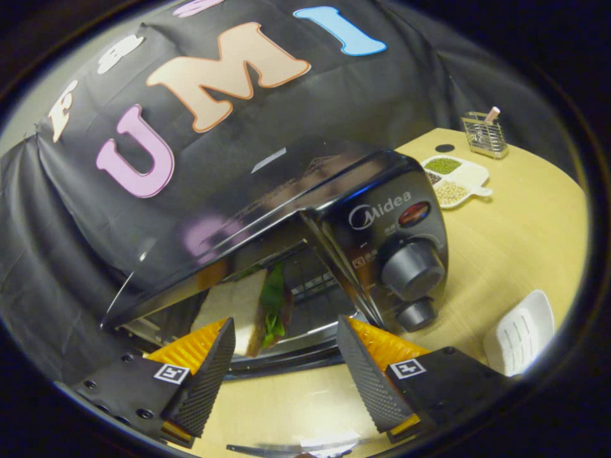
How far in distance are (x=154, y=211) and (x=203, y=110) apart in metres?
0.387

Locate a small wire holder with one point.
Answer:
[484, 133]

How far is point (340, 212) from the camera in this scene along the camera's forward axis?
0.083 metres

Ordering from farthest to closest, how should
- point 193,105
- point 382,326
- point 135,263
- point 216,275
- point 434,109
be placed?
point 135,263 → point 434,109 → point 193,105 → point 382,326 → point 216,275

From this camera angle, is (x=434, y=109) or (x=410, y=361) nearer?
(x=410, y=361)

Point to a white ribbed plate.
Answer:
(519, 334)

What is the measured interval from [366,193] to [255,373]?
24.0 centimetres

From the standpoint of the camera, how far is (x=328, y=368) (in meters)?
0.172

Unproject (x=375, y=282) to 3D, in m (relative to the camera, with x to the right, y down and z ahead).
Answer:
(0.038, 0.033, 0.105)

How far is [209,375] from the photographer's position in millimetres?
66

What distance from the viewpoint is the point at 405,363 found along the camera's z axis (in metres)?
0.064

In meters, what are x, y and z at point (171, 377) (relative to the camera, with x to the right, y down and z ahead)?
(-0.050, 0.066, 0.047)

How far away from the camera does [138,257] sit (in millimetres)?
602

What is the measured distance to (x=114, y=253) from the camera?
567mm

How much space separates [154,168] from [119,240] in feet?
1.229

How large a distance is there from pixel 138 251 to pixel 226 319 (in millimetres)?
733

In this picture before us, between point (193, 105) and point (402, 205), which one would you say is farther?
point (193, 105)

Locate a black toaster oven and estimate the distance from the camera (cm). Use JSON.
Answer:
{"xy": [386, 215], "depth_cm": 8.7}

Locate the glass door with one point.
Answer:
[283, 407]

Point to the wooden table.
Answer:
(519,254)

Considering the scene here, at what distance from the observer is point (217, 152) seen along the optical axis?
0.478m

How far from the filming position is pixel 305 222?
0.085 metres
